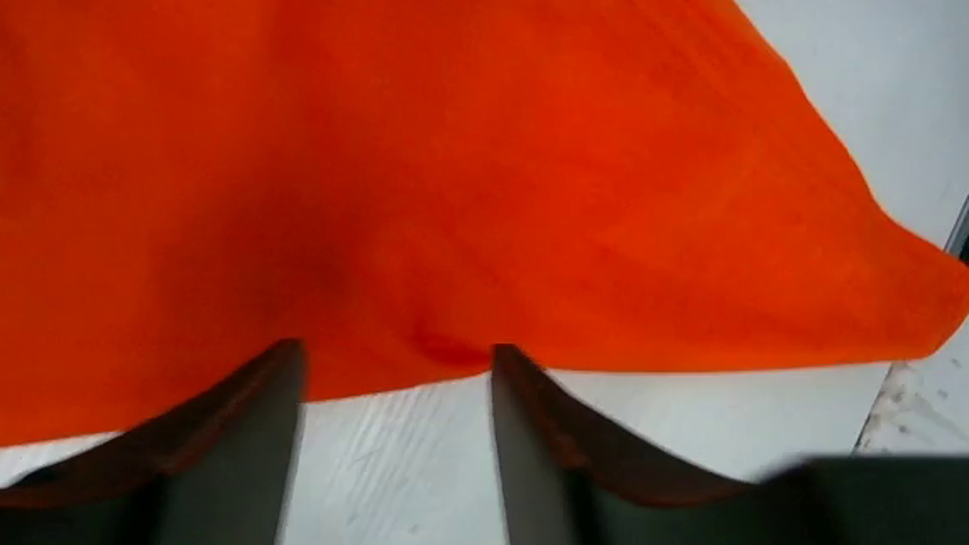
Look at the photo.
The along-axis distance from the fingertips to the orange cloth at x=406, y=117 works out to 108 millimeters.
